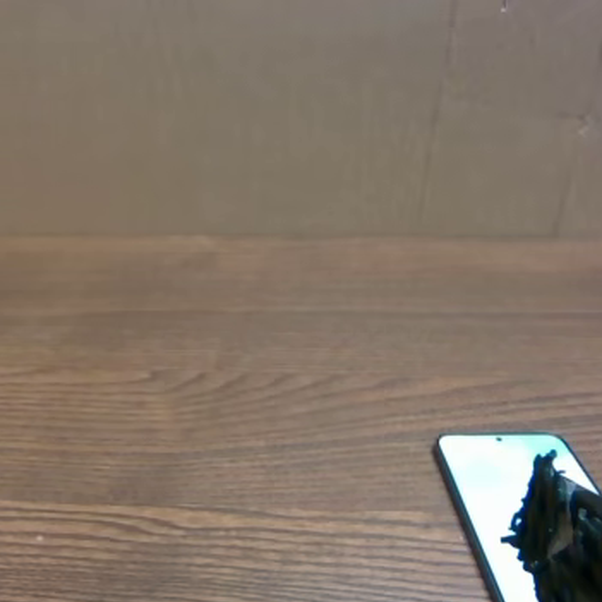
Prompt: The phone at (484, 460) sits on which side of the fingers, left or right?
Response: right

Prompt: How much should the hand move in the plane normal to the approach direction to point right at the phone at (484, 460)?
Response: 15.1 cm right, then 14.4 cm down

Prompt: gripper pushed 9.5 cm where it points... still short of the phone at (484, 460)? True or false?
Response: true

